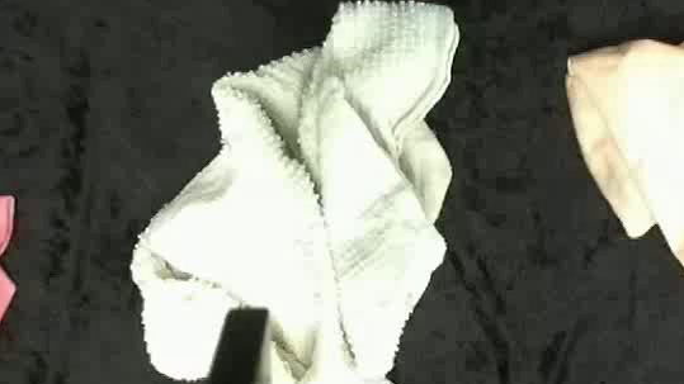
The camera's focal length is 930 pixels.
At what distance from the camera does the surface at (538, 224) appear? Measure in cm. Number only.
50.7
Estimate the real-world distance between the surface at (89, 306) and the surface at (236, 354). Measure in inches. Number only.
15.1
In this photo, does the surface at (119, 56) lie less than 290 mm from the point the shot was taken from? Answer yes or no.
No.
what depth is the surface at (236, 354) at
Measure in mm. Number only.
138
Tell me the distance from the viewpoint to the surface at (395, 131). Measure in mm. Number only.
435
